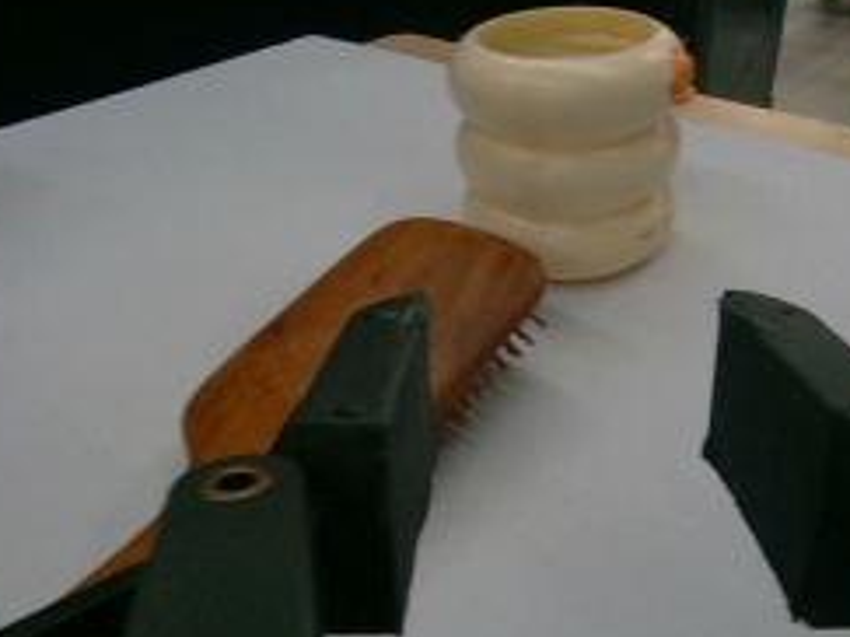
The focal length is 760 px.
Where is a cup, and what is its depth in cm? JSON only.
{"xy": [568, 75], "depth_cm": 29.1}
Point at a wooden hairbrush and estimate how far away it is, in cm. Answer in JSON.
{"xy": [435, 257], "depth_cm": 27.4}
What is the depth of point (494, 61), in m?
0.30
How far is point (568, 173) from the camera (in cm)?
31.5
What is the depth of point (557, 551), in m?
0.23
